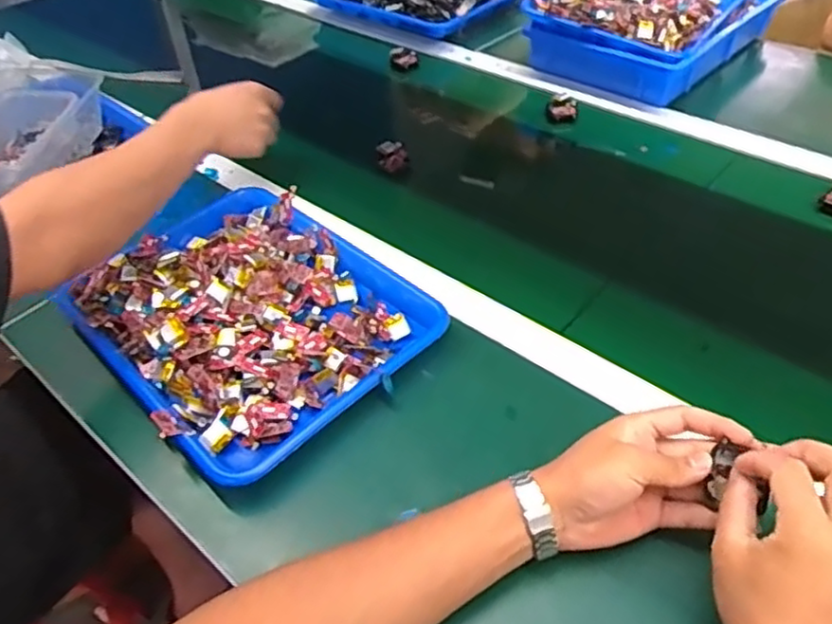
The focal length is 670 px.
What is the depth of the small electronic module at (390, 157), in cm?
85.4
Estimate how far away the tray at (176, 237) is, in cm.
64.1
